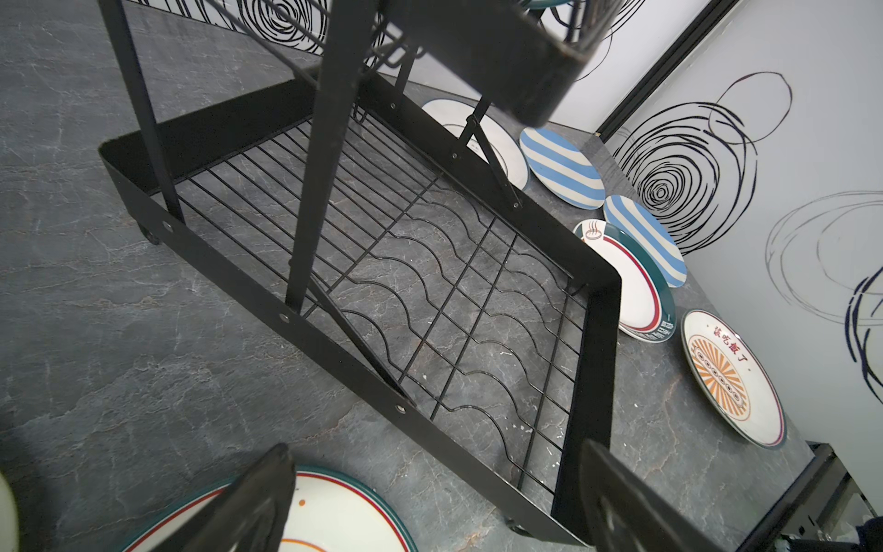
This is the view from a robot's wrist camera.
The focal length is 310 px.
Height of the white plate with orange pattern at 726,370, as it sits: 1.8 cm
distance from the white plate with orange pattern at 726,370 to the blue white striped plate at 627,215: 29.2 cm
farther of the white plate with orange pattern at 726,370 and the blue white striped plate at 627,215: The blue white striped plate
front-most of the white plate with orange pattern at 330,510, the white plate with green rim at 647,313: The white plate with orange pattern
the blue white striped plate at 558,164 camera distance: 59.2 cm
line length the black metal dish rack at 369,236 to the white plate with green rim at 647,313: 42.8 cm
